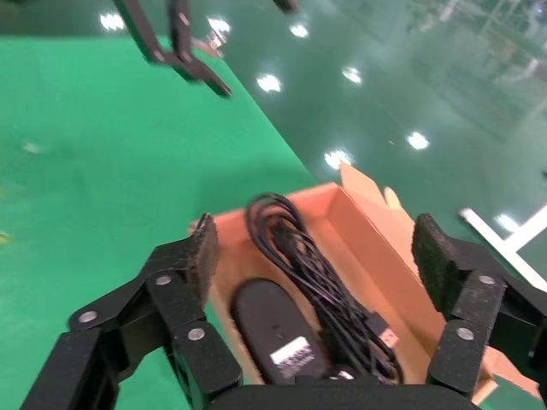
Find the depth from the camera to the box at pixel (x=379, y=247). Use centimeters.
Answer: The depth is 43.0 centimeters.
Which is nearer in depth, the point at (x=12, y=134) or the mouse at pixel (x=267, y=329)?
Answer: the mouse at pixel (x=267, y=329)
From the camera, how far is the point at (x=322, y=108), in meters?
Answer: Depth: 1.928 meters.
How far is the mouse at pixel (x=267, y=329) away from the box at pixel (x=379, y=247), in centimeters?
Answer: My estimate is 16.7 centimeters.
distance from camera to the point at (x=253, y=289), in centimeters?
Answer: I'd say 37.0 centimeters.
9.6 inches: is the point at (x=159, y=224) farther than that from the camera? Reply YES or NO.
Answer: YES
